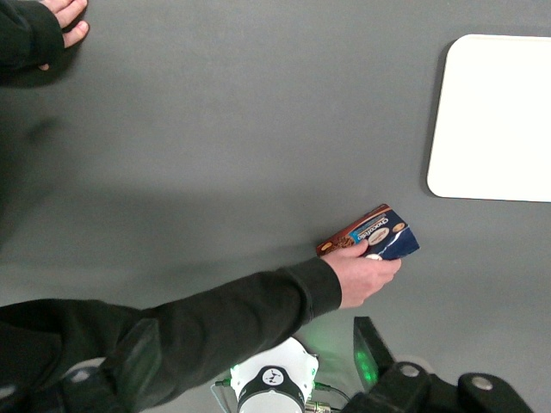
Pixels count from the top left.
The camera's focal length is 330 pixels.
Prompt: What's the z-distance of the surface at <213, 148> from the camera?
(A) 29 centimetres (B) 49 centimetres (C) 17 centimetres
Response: (B)

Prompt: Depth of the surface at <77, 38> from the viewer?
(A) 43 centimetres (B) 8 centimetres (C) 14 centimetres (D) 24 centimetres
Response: (A)

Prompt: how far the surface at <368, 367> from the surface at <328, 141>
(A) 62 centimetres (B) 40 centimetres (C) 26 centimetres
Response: (B)

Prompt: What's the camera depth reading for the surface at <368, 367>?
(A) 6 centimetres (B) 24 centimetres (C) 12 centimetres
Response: (C)

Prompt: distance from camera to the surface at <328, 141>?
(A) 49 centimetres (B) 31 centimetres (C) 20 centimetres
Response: (A)

